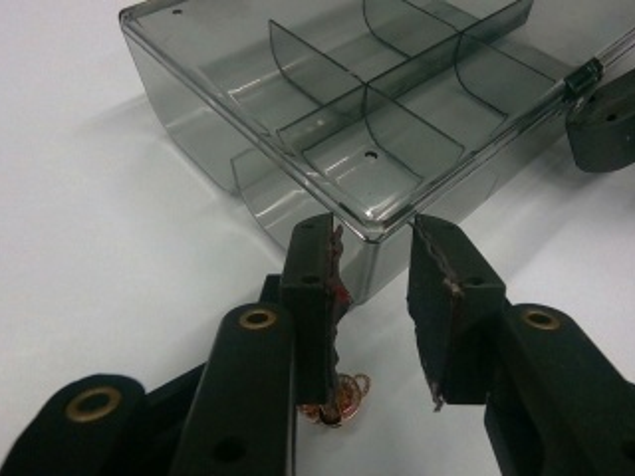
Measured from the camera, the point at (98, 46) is 22.1 cm away.
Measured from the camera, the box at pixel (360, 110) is 16.7 cm away.
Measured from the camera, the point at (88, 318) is 13.7 cm away.
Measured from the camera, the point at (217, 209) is 16.2 cm away.
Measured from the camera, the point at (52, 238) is 15.4 cm away.
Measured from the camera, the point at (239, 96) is 19.6 cm away.
